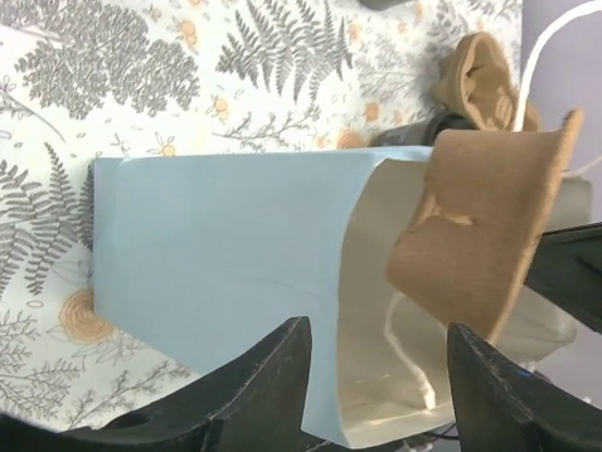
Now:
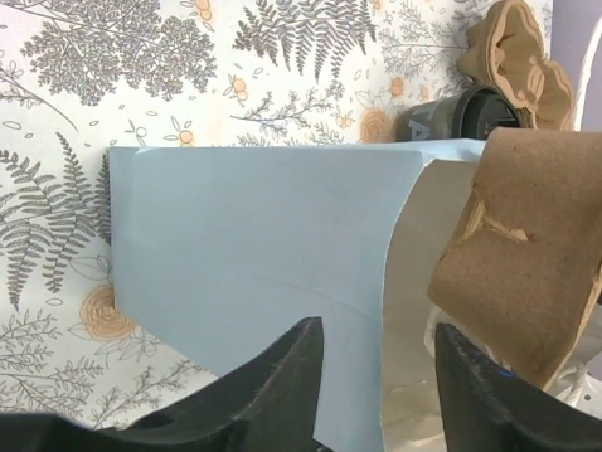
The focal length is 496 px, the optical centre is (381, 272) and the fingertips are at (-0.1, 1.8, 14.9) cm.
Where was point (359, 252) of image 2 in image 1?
[320, 247]
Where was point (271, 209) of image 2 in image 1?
[244, 212]
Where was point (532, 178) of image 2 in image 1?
[473, 170]
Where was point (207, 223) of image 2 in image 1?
[185, 226]
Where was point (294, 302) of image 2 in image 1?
[262, 295]
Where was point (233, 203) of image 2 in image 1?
[210, 207]
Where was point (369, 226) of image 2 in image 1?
[329, 224]
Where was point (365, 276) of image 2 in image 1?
[324, 264]
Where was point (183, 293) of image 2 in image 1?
[160, 293]
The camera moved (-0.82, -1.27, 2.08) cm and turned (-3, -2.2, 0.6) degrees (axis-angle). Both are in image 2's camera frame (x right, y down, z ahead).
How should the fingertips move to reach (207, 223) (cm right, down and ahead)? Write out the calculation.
Match in image 1: (185, 226)
Lens distortion: small
With the camera's turn undone = (185, 226) rotated by (3, 2.2, -0.6) degrees = (205, 202)
Shift in y = 202 − 223 = -21 px
Pixels from centre = 202 − 272 = -70 px
Depth = (focal length × move down − pixels from centre × move ahead) / shift = (496 × (-1.27) − (-70) × 2.08) / (-21) = (-629.92 − (-145.6)) / (-21) = -484.32 / (-21) = 23.1 cm
Right of the camera = (x − centre x) × depth / focal length = (207 − 381) × 23.1 / 496 = -8.1 cm
Down from the camera = (y − centre y) × depth / focal length = (223 − 272) × 23.1 / 496 = -2.3 cm
From the fingertips = (right, down, depth) − fingertips = (-8.1, -2.3, 23.1) − (-0.1, 1.8, 14.9) = (-8.0, -4.1, 8.2) cm
If I closed now, would that point be between the fingertips? no
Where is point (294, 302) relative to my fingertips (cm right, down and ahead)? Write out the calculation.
Match in image 1: (262, 295)
Lens distortion: small
With the camera's turn undone = (262, 295) rotated by (3, 2.2, -0.6) degrees = (282, 270)
Shift in y = 270 − 302 = -32 px
Pixels from centre = 270 − 272 = -2 px
Depth = (focal length × move down − pixels from centre × move ahead) / shift = (496 × (-1.27) − (-2) × 2.08) / (-32) = (-629.92 − (-4.16)) / (-32) = -625.76 / (-32) = 19.6 cm
Right of the camera = (x − centre x) × depth / focal length = (294 − 381) × 19.6 / 496 = -3.4 cm
Down from the camera = (y − centre y) × depth / focal length = (302 − 272) × 19.6 / 496 = 1.2 cm
From the fingertips = (right, down, depth) − fingertips = (-3.4, 1.2, 19.6) − (-0.1, 1.8, 14.9) = (-3.3, -0.6, 4.7) cm
If I closed now, would that point be between the fingertips? no
